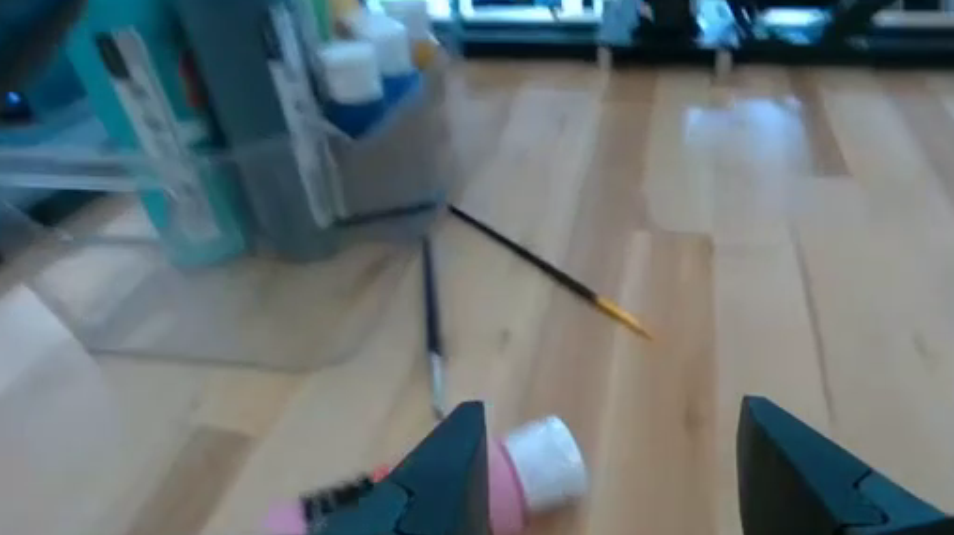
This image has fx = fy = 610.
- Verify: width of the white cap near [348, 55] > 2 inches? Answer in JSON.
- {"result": false}
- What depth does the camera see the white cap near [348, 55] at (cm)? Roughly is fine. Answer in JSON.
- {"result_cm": 28}
